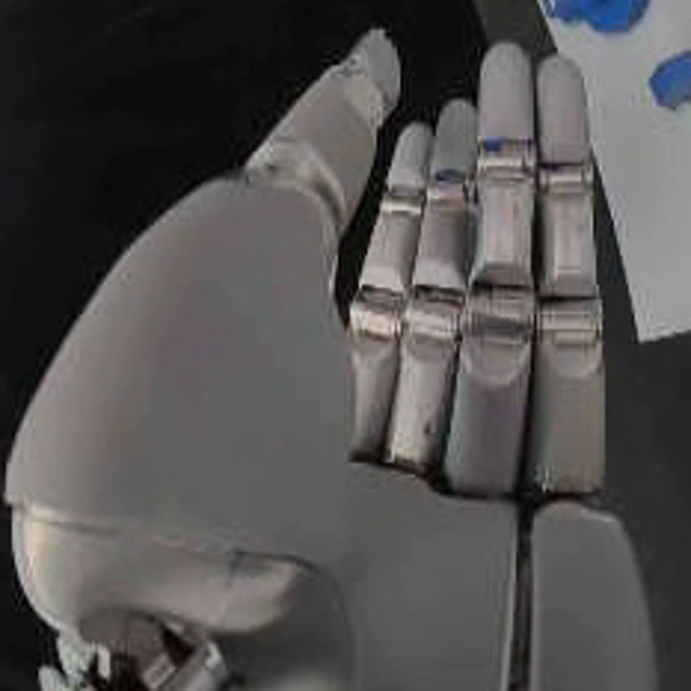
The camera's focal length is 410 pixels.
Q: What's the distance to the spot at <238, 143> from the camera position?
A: 685 millimetres
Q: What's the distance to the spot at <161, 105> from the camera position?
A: 703 millimetres
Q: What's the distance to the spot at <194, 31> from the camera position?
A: 713 millimetres
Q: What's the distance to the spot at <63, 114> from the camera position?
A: 722 millimetres
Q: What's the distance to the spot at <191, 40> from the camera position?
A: 711 millimetres
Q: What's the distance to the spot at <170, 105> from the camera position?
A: 702 millimetres
